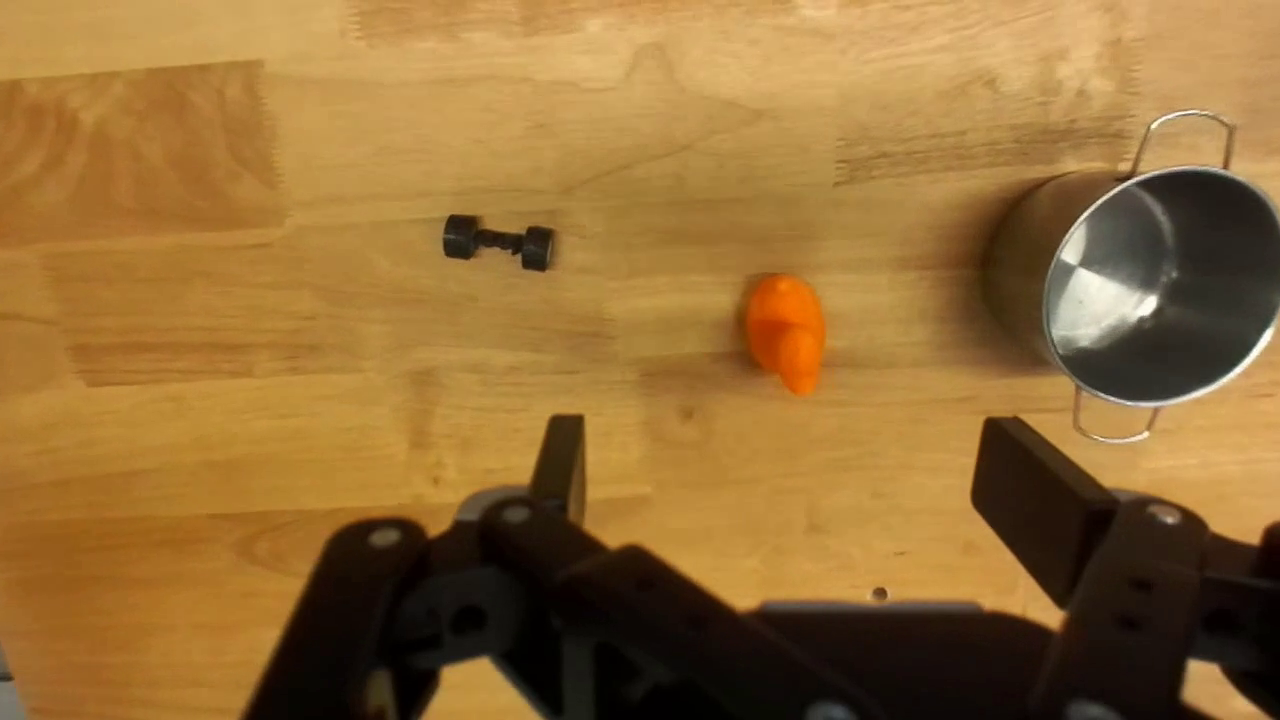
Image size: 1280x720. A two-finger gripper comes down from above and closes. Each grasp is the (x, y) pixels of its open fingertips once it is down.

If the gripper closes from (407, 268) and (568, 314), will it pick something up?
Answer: No

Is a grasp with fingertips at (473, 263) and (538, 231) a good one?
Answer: No

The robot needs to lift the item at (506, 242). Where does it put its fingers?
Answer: [[427, 257], [580, 223]]

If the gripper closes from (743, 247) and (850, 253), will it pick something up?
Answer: No

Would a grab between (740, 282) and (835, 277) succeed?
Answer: No

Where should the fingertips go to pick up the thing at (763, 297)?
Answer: [[714, 305], [855, 367]]

